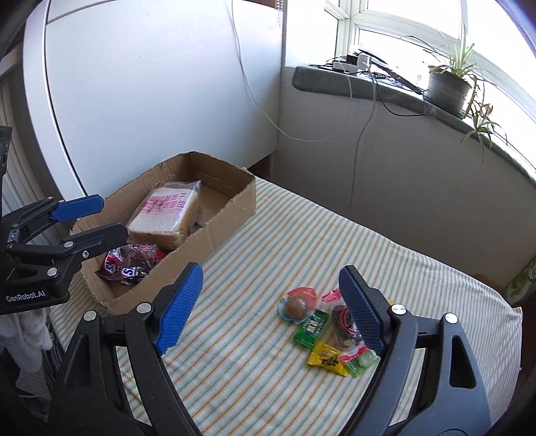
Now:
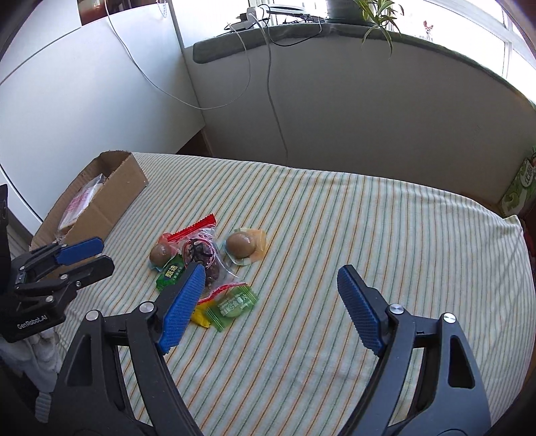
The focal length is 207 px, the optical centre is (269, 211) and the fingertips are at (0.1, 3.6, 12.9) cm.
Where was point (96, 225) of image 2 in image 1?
[201, 251]
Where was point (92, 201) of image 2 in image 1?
[204, 222]
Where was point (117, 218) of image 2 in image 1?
[220, 244]
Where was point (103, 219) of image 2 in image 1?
[209, 245]
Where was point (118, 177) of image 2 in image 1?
[239, 201]
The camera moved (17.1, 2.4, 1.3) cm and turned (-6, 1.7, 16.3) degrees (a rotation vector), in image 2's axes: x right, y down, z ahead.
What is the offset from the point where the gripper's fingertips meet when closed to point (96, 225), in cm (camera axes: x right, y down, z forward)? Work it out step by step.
In image 1: (201, 251)
Lens distortion: too large to triangulate
Depth by eye ≈ 21.6 cm
Right of the camera ≈ -24.4 cm
Down from the camera ≈ 1.9 cm
Offset = (right, down, depth) - fingertips = (-24.4, 1.9, 21.6) - (0.1, 3.6, 12.9) = (-24.5, -1.7, 8.7) cm
Between the fingers? no
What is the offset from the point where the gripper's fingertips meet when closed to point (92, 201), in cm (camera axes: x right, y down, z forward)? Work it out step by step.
In image 1: (204, 222)
Lens distortion: too large to triangulate
Depth by eye ≈ 20.4 cm
Right of the camera ≈ -23.9 cm
Down from the camera ≈ -1.4 cm
Offset = (right, down, depth) - fingertips = (-23.9, -1.4, 20.4) - (0.1, 3.6, 12.9) = (-24.0, -5.0, 7.5) cm
Between the fingers? no
